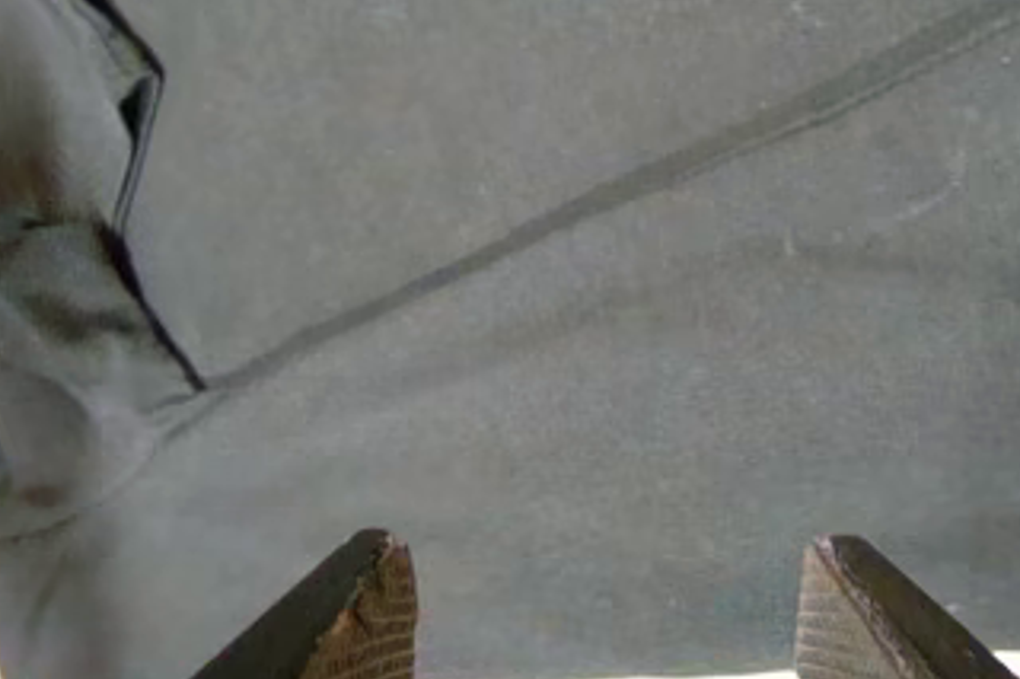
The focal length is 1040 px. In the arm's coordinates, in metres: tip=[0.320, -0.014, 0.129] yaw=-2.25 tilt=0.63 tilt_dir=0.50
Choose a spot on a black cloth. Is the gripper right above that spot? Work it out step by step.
Black cloth: at (884, 119)
Where the gripper would land: (990, 273)
Gap right in the picture ≈ -0.023 m
Gap up in the picture ≈ 0.029 m
Picture right, in the arm's axes = (cos(yaw), sin(yaw)) = (cos(-2.25), sin(-2.25)) = (-0.628, -0.778)
Picture up, in the arm's axes = (-sin(yaw), cos(yaw)) = (0.778, -0.628)
Move = gap right * picture right + gap up * picture up = -0.023 * (-0.628, -0.778) + 0.029 * (0.778, -0.628) = (0.037, 0.000) m
Target = tip + move = (0.320, -0.014) + (0.037, 0.000) = (0.357, -0.014) m
Length of the move = sqrt(0.037^2 + 0.000^2) = 0.037 m
Lined up (within 0.02 m)? 0.037 >= 0.02, so no
